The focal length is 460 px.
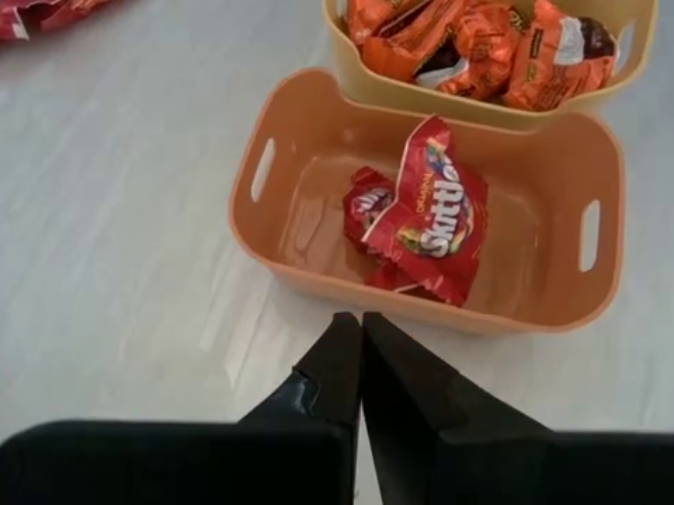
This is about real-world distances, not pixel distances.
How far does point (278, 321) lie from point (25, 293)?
0.468ft

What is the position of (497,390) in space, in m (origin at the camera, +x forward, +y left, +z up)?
(0.218, -0.075, -0.065)

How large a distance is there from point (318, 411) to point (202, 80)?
0.914 ft

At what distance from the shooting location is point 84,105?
0.284 m

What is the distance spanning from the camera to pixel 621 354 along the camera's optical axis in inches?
8.82

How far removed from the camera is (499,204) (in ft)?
0.820

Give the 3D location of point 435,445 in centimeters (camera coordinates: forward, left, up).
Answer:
(5.6, -1.2, -2.4)

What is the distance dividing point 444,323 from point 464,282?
2.1 centimetres

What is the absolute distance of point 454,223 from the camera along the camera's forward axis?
0.208 m

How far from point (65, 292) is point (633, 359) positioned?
0.291 m

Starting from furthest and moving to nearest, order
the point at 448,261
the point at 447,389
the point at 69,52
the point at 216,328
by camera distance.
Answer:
the point at 69,52, the point at 216,328, the point at 448,261, the point at 447,389

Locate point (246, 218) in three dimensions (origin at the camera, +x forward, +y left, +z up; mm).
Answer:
(200, 41, 15)

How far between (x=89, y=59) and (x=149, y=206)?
130 mm

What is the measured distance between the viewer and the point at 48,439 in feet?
0.108

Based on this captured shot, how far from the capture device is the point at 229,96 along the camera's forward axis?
0.286 meters

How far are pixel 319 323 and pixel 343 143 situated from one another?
0.324 feet

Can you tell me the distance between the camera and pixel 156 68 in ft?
0.968

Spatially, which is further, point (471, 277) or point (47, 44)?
point (47, 44)

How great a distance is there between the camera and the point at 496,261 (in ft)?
0.783

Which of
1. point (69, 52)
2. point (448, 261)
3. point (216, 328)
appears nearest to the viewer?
point (448, 261)

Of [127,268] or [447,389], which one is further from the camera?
[127,268]

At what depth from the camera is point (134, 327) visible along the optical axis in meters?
0.230

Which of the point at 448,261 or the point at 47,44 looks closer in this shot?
the point at 448,261
